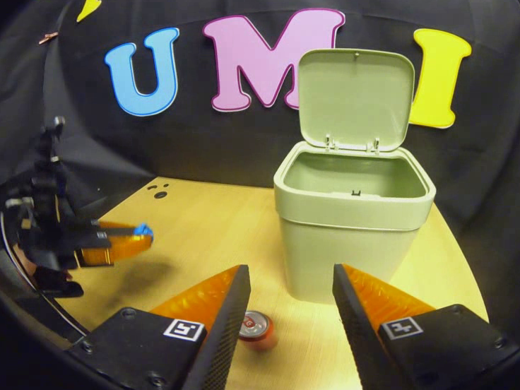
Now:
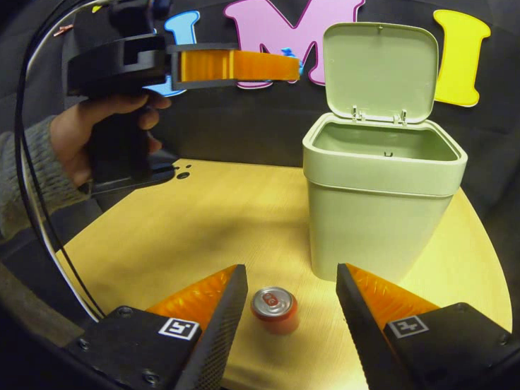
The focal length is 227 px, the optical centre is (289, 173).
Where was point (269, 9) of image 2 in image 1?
[248, 29]
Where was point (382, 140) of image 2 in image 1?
[355, 168]
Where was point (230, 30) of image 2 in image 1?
[208, 50]
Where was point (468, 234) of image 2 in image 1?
[442, 252]
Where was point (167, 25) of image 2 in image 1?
[147, 41]
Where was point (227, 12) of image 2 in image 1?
[206, 30]
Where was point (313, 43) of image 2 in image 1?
[290, 66]
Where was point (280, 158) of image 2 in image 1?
[256, 179]
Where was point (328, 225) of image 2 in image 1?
[301, 254]
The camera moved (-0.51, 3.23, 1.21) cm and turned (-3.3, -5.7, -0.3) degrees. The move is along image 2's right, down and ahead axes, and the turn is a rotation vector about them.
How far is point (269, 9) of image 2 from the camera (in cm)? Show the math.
Same point in image 1: (248, 29)
Lens distortion: too large to triangulate
Depth by eye ≈ 41.0 cm
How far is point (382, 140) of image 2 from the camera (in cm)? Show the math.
Same point in image 1: (355, 168)
Lens distortion: too large to triangulate
Depth by eye ≈ 39.6 cm
